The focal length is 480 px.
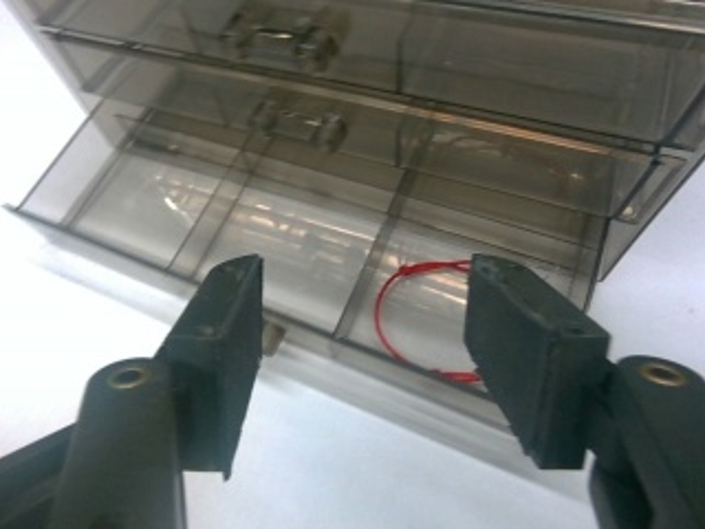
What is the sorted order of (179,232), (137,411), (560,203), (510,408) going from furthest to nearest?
1. (179,232)
2. (560,203)
3. (510,408)
4. (137,411)

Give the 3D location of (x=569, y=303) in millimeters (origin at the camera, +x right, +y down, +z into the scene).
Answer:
(37, 7, 85)

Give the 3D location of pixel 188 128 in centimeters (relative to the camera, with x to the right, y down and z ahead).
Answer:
(-7.2, -5.9, 20.5)

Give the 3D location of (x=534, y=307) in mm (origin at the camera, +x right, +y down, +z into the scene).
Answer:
(31, 7, 83)

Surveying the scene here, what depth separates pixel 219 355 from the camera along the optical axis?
7.2 centimetres

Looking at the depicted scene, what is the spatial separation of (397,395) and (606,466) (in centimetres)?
10.2

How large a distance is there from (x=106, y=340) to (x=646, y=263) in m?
0.22

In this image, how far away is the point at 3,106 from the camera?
0.27m

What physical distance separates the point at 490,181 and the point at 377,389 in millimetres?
81

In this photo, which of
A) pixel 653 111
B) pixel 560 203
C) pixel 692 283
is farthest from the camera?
pixel 692 283

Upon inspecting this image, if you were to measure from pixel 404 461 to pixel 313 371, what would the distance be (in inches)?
1.75

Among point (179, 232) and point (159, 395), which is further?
point (179, 232)

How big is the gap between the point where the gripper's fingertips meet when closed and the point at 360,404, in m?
0.07

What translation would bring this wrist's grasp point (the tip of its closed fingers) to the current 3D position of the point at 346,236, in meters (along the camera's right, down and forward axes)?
(-0.004, -0.020, 0.092)

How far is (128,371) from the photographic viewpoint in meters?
0.07

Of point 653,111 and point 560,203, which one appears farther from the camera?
point 560,203

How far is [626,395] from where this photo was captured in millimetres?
68

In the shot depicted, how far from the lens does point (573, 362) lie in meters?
0.07

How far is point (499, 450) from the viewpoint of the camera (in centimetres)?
16.0

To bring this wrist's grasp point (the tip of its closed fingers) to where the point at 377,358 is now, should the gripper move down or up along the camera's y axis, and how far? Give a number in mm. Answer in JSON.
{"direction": "down", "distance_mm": 21}

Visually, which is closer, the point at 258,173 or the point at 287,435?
the point at 287,435

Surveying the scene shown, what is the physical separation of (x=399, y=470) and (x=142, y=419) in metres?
0.12

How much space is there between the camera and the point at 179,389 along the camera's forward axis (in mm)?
73

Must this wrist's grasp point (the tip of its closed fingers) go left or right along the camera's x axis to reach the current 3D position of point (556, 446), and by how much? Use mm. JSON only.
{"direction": "right", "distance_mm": 31}

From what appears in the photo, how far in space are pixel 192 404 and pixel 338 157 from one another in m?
0.15

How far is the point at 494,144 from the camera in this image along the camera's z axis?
5.77 inches

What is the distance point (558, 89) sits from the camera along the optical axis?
0.12 m
